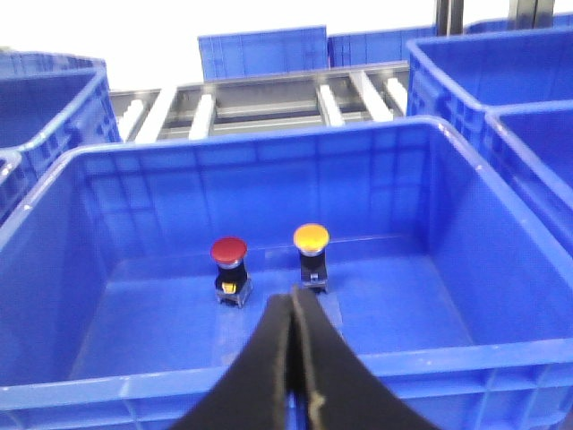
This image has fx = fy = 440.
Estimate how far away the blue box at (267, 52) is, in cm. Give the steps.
Actual size ≈ 40.0 cm
Endpoints: (201, 58), (326, 48)
Size in the image = √((326 - 201)² + (58 - 48)²) = 125 px
Distance from the camera = focal length × actual size / size in the image = 440 × 40.0 / 125 = 140.8 cm
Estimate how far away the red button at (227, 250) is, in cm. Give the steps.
Actual size ≈ 3.7 cm
Endpoints: (211, 250), (246, 250)
Size in the image = 246 - 211 = 35 px
Distance from the camera = focal length × actual size / size in the image = 440 × 3.7 / 35 = 46.5 cm
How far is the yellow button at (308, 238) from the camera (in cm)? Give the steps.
Actual size ≈ 3.7 cm
Endpoints: (294, 238), (329, 238)
Size in the image = 329 - 294 = 35 px
Distance from the camera = focal length × actual size / size in the image = 440 × 3.7 / 35 = 46.5 cm
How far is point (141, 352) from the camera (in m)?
0.451
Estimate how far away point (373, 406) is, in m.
0.066
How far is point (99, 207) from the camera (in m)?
0.523
